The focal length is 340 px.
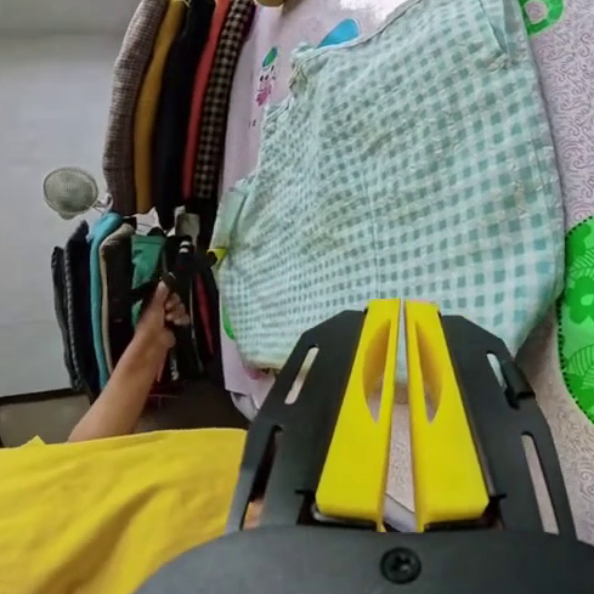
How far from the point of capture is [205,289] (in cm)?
93.1

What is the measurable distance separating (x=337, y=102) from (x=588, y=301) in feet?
0.967

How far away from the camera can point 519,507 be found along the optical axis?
47mm

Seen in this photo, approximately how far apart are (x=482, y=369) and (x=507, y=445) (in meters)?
0.023

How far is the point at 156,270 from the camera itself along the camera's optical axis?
0.888 m

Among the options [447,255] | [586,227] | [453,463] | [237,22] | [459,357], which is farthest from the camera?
[237,22]

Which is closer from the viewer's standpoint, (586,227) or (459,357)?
(459,357)

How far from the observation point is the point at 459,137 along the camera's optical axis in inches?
7.91

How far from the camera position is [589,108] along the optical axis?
128 mm

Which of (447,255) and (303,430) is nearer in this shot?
(303,430)

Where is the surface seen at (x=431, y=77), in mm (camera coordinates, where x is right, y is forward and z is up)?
(93, 214, 171)

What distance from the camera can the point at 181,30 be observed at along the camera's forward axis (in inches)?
27.28

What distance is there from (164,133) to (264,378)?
0.657m

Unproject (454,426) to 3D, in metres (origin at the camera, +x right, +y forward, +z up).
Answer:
(0.034, 0.066, -0.029)

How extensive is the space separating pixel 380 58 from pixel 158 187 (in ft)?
2.512

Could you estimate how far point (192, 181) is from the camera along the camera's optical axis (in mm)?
901

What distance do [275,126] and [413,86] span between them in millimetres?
298

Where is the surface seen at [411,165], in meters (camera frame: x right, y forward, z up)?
(0.086, 0.245, 0.105)

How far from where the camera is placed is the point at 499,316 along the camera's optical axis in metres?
0.179

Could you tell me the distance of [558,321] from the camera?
161 mm

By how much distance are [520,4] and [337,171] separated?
0.737 feet

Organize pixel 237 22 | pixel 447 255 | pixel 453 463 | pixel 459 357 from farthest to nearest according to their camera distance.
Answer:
pixel 237 22
pixel 447 255
pixel 459 357
pixel 453 463

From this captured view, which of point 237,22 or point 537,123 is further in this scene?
point 237,22
